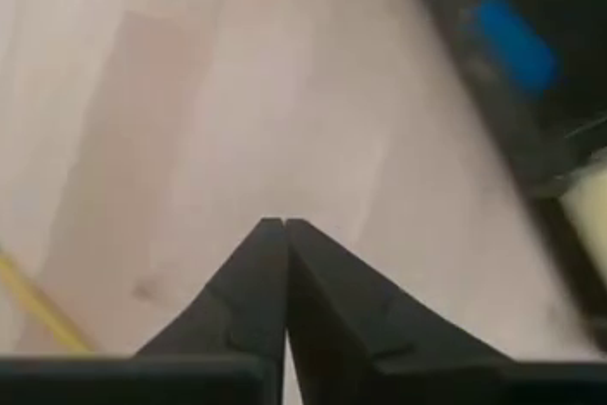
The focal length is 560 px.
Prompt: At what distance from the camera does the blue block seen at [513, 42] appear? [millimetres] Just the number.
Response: 240

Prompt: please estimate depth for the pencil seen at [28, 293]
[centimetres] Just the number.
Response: 26.5

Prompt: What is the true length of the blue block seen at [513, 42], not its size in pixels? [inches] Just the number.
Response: 1.8

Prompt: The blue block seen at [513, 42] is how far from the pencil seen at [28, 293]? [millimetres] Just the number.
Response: 246

